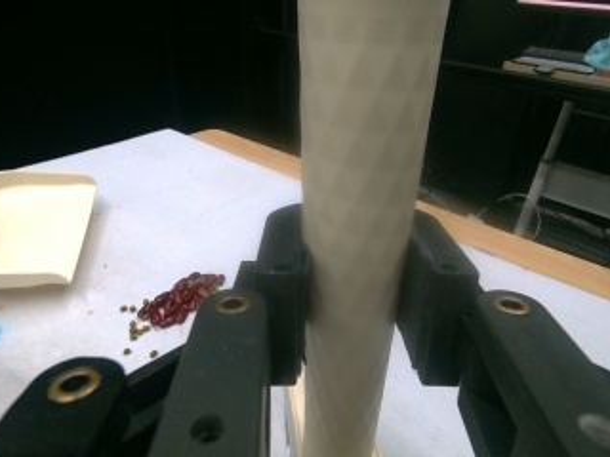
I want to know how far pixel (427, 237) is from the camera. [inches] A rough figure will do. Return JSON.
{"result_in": 3}
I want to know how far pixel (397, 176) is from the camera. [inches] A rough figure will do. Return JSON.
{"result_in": 3}
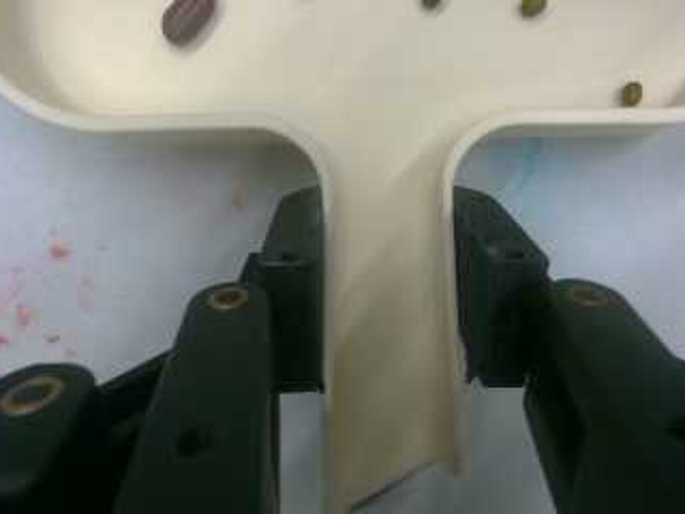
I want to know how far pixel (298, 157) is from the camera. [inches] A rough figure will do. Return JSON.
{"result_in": 4}
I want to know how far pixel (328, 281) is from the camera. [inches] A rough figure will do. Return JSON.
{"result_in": 4}
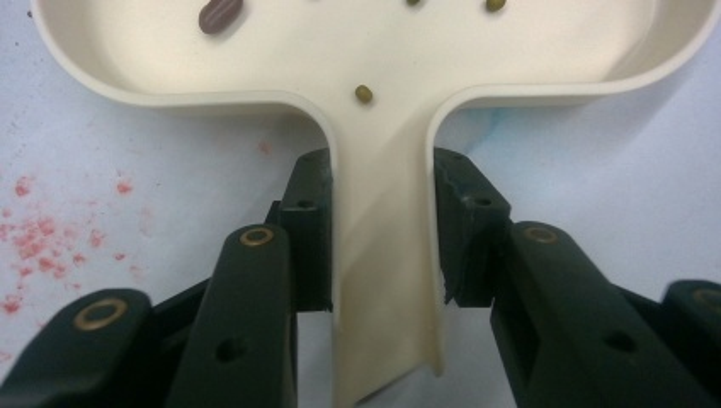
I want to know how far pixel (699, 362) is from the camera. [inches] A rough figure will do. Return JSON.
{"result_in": 2}
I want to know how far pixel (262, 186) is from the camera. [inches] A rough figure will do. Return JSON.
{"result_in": 4}
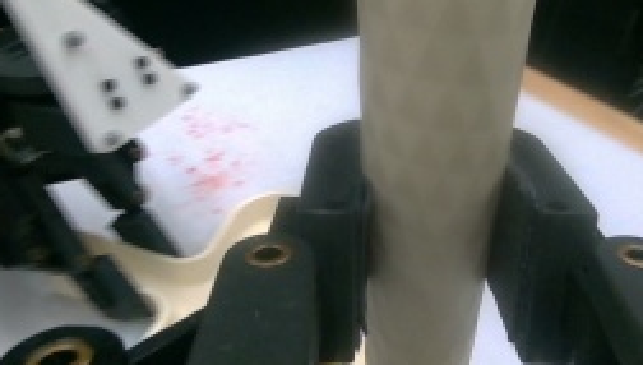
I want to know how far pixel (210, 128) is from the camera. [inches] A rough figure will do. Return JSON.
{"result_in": 18}
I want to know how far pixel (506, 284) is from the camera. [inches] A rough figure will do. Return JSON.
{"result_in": 3}
